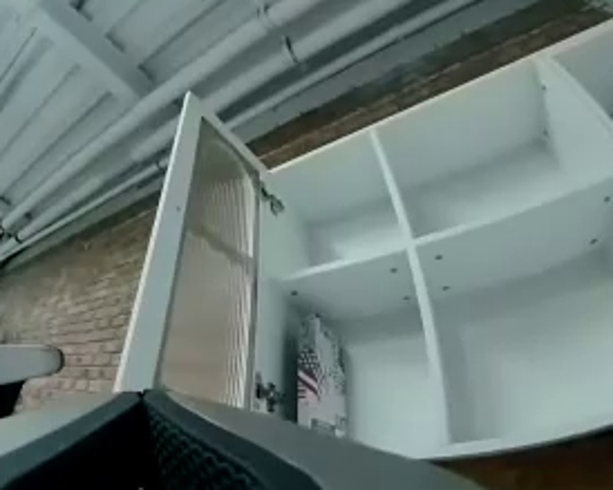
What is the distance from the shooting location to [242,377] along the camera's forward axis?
53.1 centimetres

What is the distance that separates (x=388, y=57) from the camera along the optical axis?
1330 mm

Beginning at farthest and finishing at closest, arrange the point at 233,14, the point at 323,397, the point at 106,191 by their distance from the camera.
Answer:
the point at 106,191
the point at 233,14
the point at 323,397

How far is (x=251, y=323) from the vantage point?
1.955 feet

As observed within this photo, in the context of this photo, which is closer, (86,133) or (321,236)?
(321,236)

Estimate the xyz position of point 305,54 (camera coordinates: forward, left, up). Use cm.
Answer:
(120.5, -3.8, 69.4)

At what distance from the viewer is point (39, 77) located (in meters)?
1.353

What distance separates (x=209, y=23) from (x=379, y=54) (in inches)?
30.78

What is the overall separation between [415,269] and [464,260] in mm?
140

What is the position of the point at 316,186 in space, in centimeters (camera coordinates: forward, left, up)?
(92.4, -2.9, 15.1)

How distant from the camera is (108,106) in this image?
162.1 centimetres

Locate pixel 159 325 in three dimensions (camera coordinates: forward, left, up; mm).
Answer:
(396, 178, -106)

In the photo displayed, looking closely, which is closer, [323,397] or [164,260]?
[164,260]

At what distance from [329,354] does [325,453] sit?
2.181ft

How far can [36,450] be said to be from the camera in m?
0.052

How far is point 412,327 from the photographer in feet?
2.530

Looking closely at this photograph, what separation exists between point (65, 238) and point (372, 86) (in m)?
2.209

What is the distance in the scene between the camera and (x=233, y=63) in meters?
1.322

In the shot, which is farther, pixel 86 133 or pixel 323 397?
pixel 86 133

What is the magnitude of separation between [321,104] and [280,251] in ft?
3.014

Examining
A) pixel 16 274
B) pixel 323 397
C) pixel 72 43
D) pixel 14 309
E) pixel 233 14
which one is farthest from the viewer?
pixel 16 274

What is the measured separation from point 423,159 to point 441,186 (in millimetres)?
101

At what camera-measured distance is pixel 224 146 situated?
0.715 m
